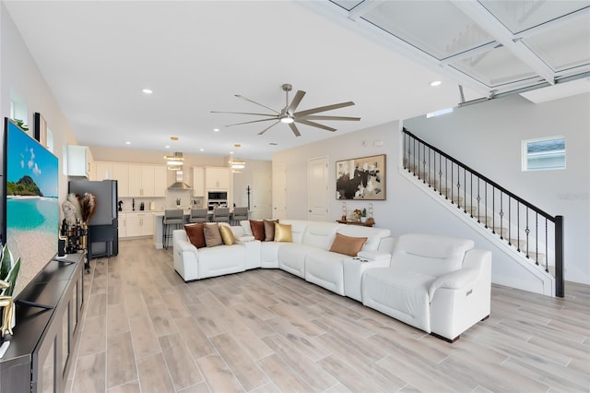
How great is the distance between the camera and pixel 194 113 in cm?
482

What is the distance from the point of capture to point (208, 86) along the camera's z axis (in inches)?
144

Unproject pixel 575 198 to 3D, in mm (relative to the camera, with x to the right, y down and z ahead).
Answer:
(4311, 35, 4180)

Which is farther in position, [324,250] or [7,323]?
[324,250]

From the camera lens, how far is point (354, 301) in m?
3.46

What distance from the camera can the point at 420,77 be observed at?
11.2 feet

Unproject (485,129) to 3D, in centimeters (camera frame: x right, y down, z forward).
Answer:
(365, -128, 522)

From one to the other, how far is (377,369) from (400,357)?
283 millimetres

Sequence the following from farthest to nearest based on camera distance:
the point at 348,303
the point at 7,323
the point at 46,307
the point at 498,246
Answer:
the point at 498,246 → the point at 348,303 → the point at 46,307 → the point at 7,323

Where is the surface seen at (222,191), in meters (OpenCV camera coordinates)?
(-2.58, -0.18, 9.71)

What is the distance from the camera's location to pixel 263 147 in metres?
8.02

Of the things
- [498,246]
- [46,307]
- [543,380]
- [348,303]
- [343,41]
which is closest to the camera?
[46,307]

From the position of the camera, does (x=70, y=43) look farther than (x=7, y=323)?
Yes

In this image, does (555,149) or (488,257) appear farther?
(555,149)

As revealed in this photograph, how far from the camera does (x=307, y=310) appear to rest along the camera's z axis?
10.5ft

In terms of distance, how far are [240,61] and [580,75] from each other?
12.2 ft

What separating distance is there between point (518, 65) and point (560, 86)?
1.36 metres

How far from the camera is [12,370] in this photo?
3.62 ft

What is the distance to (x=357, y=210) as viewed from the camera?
20.1 ft

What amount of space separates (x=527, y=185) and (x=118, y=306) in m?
6.47

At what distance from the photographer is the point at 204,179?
9531 millimetres

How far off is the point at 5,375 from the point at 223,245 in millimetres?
3617

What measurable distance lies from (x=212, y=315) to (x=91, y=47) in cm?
303
